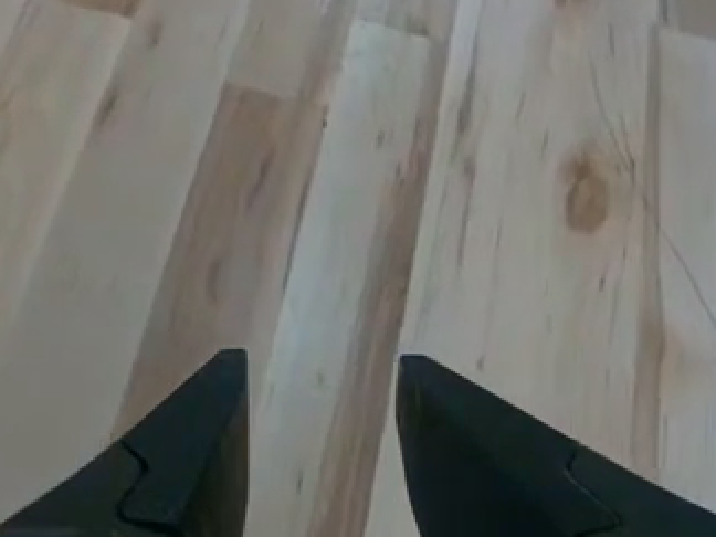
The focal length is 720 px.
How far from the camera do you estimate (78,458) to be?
22.2 centimetres

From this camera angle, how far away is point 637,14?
348 millimetres

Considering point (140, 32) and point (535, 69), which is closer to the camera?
point (140, 32)

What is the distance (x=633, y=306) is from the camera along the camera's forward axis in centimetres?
29.0

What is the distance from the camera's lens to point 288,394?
0.806 ft

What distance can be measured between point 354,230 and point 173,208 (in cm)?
6.9

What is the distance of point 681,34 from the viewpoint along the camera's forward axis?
34.8cm

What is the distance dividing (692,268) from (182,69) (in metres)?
0.218

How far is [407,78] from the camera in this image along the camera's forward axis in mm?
306

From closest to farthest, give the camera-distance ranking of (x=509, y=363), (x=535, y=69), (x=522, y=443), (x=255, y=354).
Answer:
(x=522, y=443) < (x=255, y=354) < (x=509, y=363) < (x=535, y=69)

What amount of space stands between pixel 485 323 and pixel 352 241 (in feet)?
0.188

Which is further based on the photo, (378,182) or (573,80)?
(573,80)

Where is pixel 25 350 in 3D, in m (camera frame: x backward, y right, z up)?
(-0.230, -0.113, -0.028)

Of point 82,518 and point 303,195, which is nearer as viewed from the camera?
point 82,518

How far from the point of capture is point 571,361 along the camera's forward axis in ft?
0.901

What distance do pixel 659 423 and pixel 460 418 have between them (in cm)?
21.6

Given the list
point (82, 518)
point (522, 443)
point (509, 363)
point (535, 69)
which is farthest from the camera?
point (535, 69)

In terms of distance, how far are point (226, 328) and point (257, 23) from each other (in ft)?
0.443

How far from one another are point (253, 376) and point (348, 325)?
0.039 metres

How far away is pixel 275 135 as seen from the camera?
0.282 m

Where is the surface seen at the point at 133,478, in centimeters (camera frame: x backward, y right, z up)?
(-6.6, -2.1, -2.0)

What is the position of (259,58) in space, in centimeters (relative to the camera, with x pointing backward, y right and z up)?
(-29.4, -4.1, 8.7)

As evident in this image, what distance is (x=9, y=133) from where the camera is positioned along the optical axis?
0.842 feet
